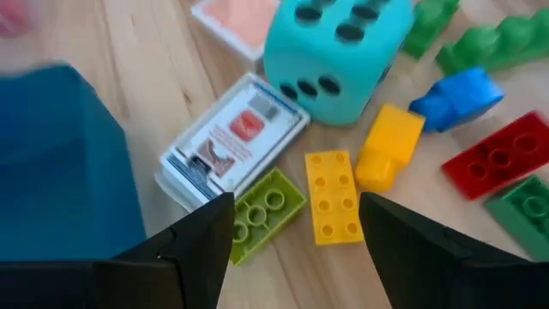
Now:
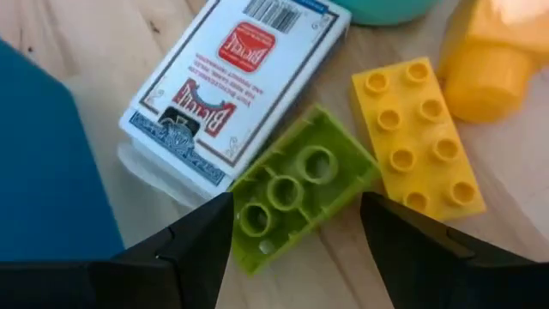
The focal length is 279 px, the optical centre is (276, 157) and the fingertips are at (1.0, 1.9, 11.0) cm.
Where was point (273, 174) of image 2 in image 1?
[248, 205]
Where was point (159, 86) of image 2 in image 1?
[189, 140]
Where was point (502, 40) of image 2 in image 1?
[381, 151]
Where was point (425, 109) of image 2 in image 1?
[340, 180]
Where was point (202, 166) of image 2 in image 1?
[209, 193]
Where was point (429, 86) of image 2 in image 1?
[344, 167]
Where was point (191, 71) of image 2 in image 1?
[210, 135]
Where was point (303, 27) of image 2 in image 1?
[281, 120]
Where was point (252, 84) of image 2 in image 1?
[247, 149]
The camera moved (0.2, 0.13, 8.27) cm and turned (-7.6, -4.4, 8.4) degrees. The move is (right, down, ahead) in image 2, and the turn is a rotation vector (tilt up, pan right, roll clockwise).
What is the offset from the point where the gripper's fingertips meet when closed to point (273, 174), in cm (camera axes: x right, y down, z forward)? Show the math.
Same point in image 1: (248, 205)
Lens distortion: small
Corrected for the turn = (248, 205) rotated by (7.6, 4.4, -8.4) degrees = (274, 169)
Shift in y = 169 − 174 = -5 px, too small to triangulate
Estimated depth ≈ 10.7 cm
Right of the camera = (x − centre x) × depth / focal length = (273 − 276) × 10.7 / 279 = -0.1 cm
Down from the camera = (y − centre y) × depth / focal length = (174 − 157) × 10.7 / 279 = 0.7 cm
Offset = (right, down, depth) − fingertips = (-0.1, 0.7, 10.7) − (1.0, 1.9, 11.0) = (-1.1, -1.2, -0.3) cm
Between the fingers? maybe
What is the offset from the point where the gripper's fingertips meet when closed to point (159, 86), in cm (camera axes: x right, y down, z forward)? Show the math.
Same point in image 1: (189, 140)
Lens distortion: small
Corrected for the turn = (189, 140) rotated by (7.6, 4.4, -8.4) degrees = (207, 115)
Shift in x = 207 − 159 = 48 px
Pixels from centre = 207 − 276 = -69 px
Depth = (focal length × move right − pixels from centre × move ahead) / shift = (279 × 0.2 − (-69) × 8.27) / 48 = (55.8 − (-570.63)) / 48 = 626.43 / 48 = 13.1 cm
Right of the camera = (x − centre x) × depth / focal length = (159 − 276) × 13.1 / 279 = -5.5 cm
Down from the camera = (y − centre y) × depth / focal length = (86 − 157) × 13.1 / 279 = -3.3 cm
Offset = (right, down, depth) − fingertips = (-5.5, -3.3, 13.1) − (1.0, 1.9, 11.0) = (-6.5, -5.2, 2.1) cm
Between the fingers? no
